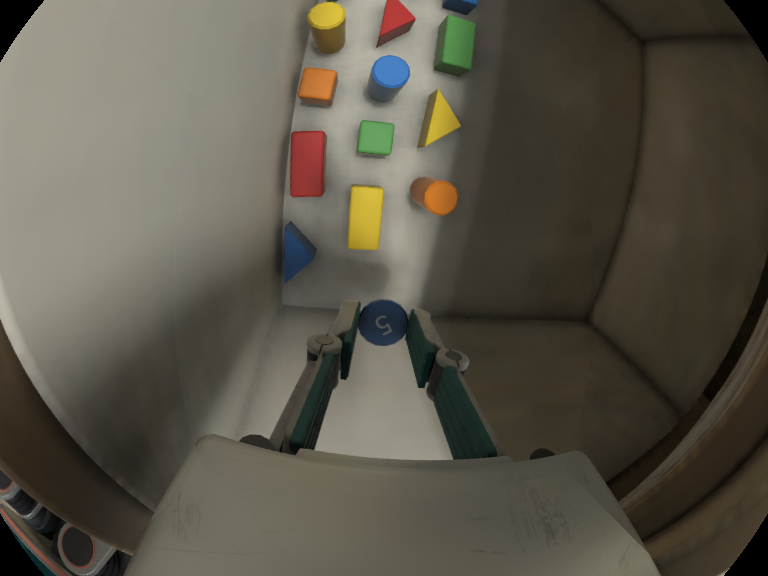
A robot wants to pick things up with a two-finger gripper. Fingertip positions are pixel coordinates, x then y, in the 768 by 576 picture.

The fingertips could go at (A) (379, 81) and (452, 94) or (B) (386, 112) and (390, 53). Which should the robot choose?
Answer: B

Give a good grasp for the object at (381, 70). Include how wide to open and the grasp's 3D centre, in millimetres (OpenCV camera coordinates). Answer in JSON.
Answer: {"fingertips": [[358, 71], [412, 93]], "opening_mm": 51, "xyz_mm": [1, -176, 182]}

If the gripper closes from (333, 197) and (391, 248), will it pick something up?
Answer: No

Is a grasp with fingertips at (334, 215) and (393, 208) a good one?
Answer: Yes

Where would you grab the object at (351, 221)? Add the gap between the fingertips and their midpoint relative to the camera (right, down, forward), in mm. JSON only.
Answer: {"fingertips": [[337, 213], [390, 215]], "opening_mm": 52, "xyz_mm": [-20, -72, 257]}

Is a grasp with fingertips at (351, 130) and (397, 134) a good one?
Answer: Yes

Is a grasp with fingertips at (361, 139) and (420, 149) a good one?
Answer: No

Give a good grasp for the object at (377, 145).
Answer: [[346, 137], [400, 143]]

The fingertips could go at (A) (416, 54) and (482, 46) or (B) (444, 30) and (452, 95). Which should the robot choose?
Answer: A

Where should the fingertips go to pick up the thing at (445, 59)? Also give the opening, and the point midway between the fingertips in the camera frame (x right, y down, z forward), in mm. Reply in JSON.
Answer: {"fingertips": [[425, 42], [474, 56]], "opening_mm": 52, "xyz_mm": [66, -237, 186]}

